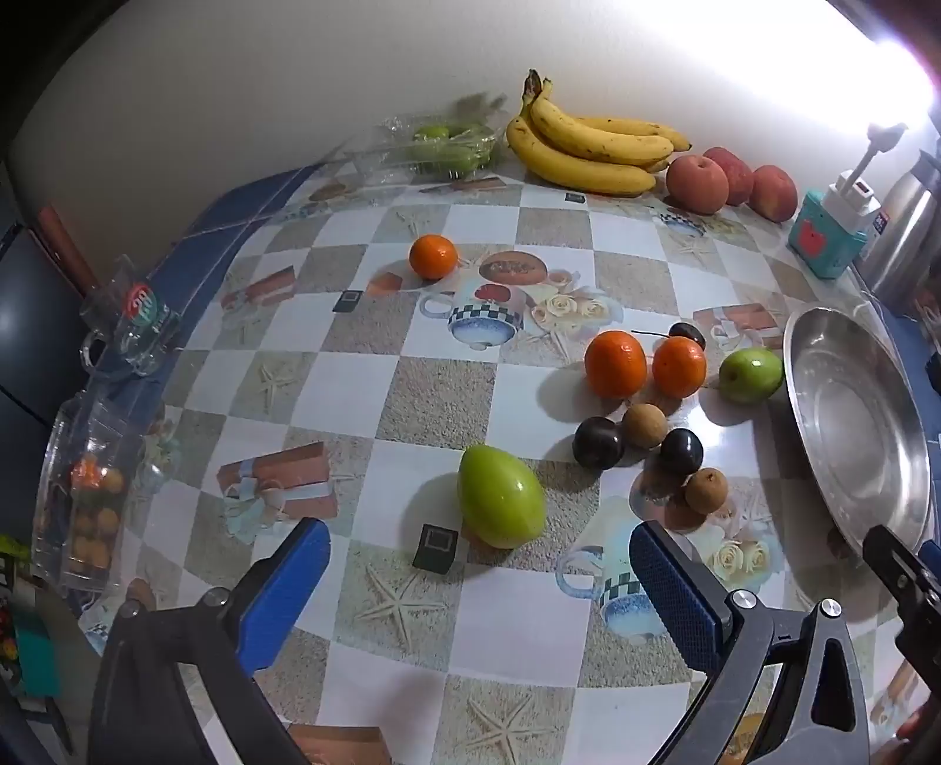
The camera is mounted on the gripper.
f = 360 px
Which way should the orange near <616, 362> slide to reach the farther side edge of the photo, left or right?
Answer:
Left
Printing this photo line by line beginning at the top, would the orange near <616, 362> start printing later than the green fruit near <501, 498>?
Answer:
No
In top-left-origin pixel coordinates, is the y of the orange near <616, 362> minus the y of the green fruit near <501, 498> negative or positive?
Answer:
Negative
